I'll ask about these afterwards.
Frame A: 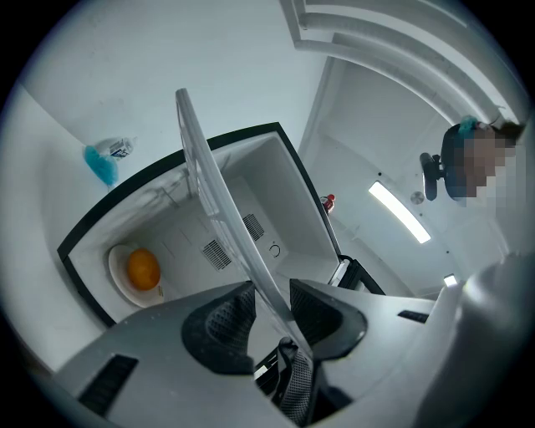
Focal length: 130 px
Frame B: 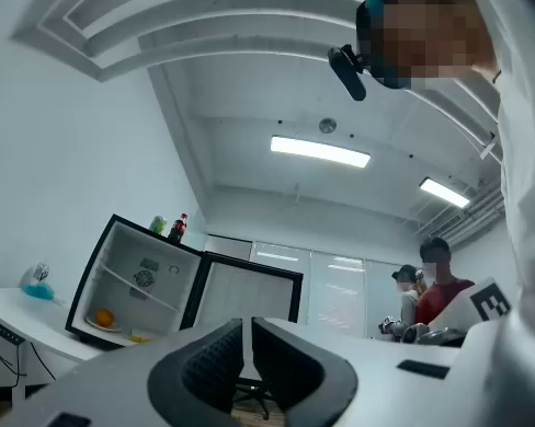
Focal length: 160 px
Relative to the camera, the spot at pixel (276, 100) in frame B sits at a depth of 1850mm.
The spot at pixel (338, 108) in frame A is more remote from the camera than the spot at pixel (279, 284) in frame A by 1019mm.
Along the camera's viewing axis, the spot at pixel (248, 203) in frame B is 3177mm out.
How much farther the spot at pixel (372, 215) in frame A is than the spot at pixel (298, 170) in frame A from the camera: 1746mm.
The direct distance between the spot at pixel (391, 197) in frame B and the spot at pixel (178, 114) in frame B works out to 3759mm.
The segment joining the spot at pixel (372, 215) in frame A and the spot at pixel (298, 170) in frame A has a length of 2576mm.
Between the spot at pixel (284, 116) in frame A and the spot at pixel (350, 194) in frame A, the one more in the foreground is the spot at pixel (284, 116) in frame A.
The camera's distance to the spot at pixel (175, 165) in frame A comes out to 137mm.
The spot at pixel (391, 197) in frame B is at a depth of 2912mm.
